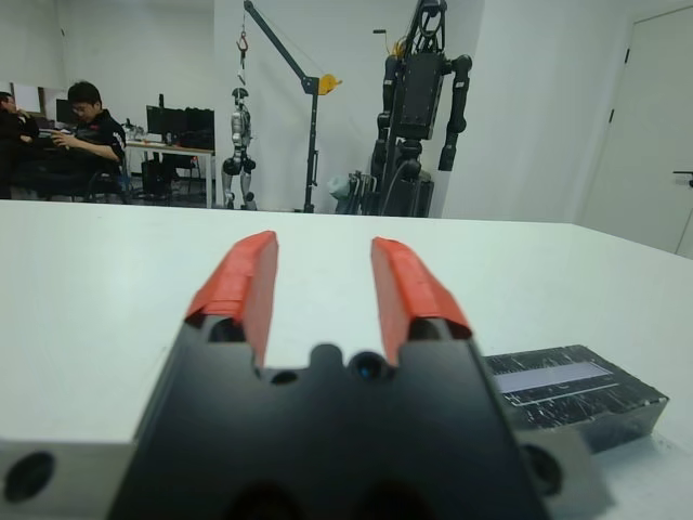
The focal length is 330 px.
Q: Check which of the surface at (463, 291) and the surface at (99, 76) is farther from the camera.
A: the surface at (99, 76)
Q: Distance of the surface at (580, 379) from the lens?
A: about 0.18 metres
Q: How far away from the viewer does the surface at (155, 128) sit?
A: about 3.02 metres
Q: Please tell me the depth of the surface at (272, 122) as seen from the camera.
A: about 2.87 metres
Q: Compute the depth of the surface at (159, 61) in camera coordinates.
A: about 3.14 metres
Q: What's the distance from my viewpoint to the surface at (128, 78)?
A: about 3.19 metres
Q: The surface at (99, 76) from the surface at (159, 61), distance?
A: about 0.64 metres
